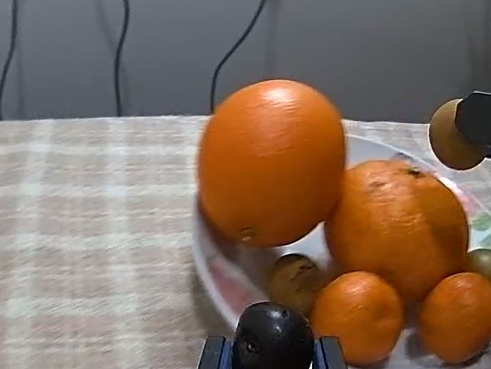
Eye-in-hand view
1. Is the arm less likely to bump nearby things while moving the small dark round fruit at [275, 341] than while moving the big orange at [271, 150]?
Yes.
2. If a lidar swept both from the same distance, which of the small dark round fruit at [275, 341] or the big orange at [271, 150] would it hit with fewer beams?
The small dark round fruit.
